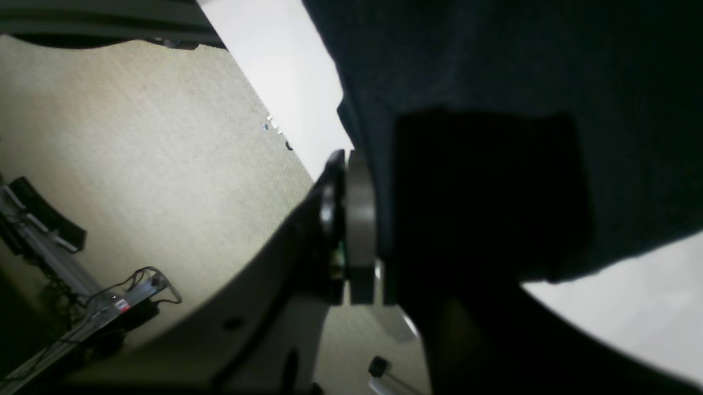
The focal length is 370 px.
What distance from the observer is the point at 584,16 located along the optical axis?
173 mm

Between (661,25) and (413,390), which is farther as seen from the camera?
(413,390)

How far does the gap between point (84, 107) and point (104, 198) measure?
329mm

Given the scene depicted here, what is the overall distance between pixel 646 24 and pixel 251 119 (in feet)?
3.410

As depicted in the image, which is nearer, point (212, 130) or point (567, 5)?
point (567, 5)

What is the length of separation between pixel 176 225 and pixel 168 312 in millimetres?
359

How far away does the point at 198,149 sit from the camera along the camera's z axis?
119.0cm

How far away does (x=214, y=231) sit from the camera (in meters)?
1.311

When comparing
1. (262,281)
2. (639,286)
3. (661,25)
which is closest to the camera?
(262,281)

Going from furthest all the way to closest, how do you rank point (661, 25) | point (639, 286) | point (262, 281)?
point (639, 286), point (661, 25), point (262, 281)

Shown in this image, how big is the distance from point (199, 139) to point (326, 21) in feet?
3.541

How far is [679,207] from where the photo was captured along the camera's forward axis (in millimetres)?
186

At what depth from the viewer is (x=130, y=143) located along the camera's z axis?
125.7cm

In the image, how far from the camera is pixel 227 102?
1.096 meters

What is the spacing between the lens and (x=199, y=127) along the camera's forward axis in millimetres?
1155

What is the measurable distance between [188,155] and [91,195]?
1.618ft

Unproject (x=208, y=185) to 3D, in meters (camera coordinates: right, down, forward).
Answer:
(-0.466, -0.040, 1.235)

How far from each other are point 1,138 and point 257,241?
3.487ft

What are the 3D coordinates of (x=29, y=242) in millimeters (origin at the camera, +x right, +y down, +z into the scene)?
(-1242, 174, 1477)

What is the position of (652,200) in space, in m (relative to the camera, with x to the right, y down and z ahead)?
(0.162, 0.001, 0.188)

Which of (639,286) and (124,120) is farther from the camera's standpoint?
(124,120)

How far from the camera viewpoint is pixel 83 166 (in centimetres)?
135.8

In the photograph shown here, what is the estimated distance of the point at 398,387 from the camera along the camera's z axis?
122.5cm
